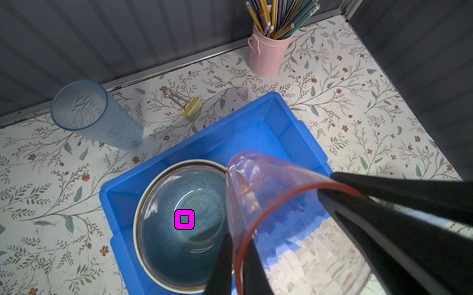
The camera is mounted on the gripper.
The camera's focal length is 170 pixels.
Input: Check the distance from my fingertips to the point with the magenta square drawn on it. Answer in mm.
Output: 200
